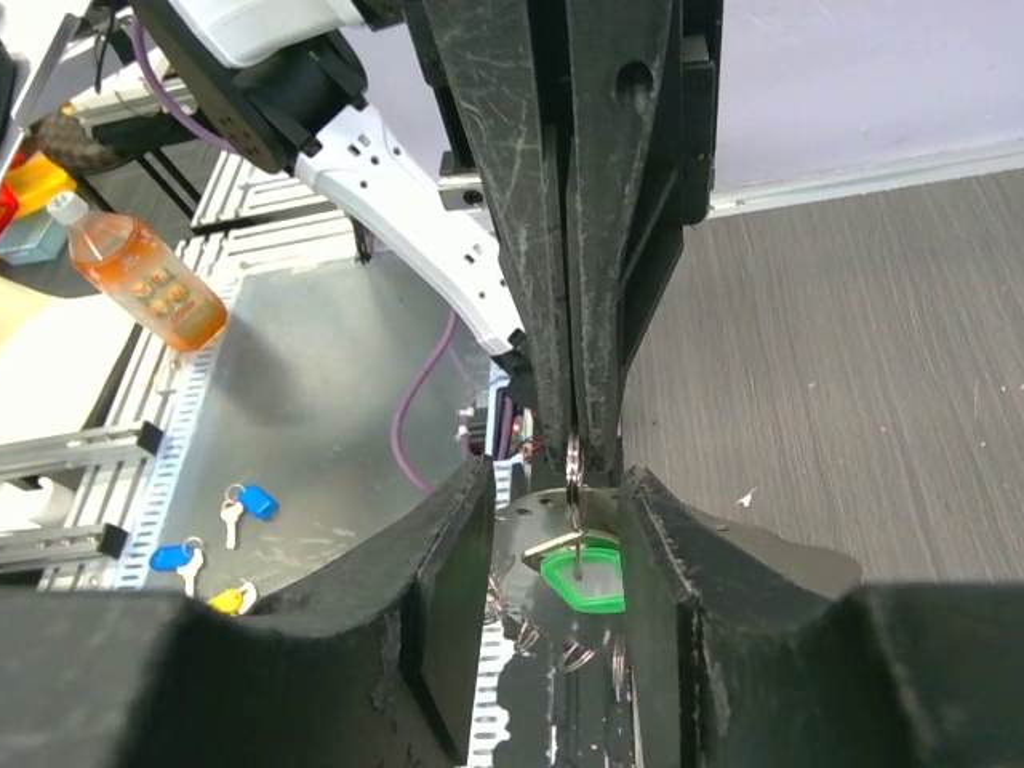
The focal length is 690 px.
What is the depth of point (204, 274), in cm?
87.6
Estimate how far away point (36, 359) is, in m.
1.434
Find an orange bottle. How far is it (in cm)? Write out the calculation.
Pixel: (125, 260)
Opposite edges: (108, 293), (161, 240)
Span in pixels = sqrt((161 - 108)^2 + (293 - 240)^2) = 75 px
Physical span ≈ 7.5 cm
Depth = focal length * physical span / span in pixels = 690 * 7.5 / 75 = 69.0 cm
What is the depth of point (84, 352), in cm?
141.9
